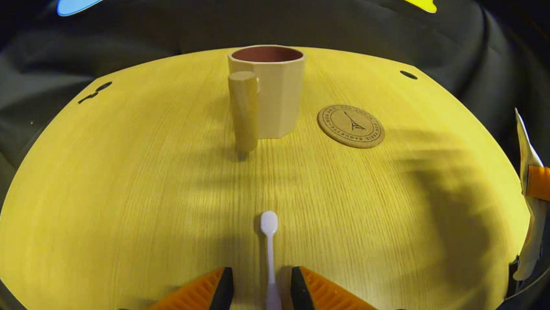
far object the desktop at (122, 192) vs the coaster at (351, 125): The coaster
further back: the toothbrush at (272, 296) or the spot at (437, 156): The spot at (437, 156)
d(the spot at (145, 210), the desktop at (122, 192)): 45mm
the spot at (411, 233) distance from lens: 160mm
the spot at (145, 210) depth: 168mm
